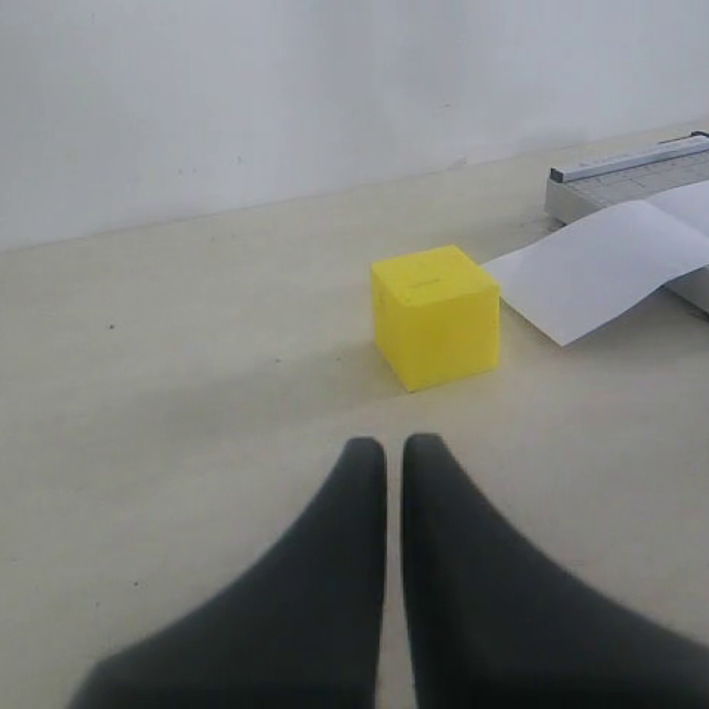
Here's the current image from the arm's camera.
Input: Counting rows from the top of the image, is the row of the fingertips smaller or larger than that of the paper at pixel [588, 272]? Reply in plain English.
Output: The row number is larger for the fingertips.
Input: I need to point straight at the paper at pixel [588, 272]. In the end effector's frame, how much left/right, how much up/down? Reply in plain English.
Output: Move 14.3 centimeters to the right and 6.7 centimeters down.
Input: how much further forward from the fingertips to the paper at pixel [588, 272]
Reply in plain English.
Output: Estimated 35.8 centimeters.
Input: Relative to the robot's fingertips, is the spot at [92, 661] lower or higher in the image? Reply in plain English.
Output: In the image, the spot at [92, 661] appears lower than the robot's fingertips.
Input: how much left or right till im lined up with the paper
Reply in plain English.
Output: 14.3 centimeters to the right, approximately.
